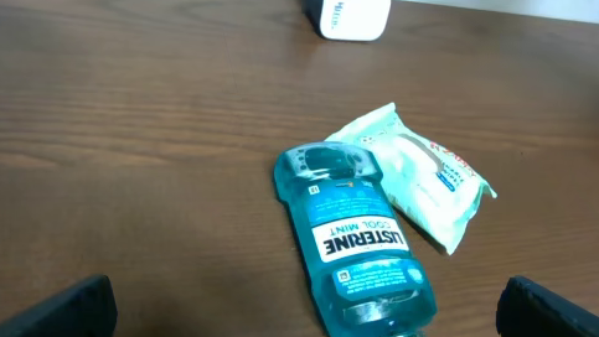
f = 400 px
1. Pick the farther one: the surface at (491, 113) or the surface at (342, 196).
The surface at (491, 113).
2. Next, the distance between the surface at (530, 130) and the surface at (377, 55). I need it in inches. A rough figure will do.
8 in.
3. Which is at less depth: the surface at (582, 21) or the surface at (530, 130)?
The surface at (530, 130).
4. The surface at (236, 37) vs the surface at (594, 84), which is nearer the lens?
The surface at (236, 37).
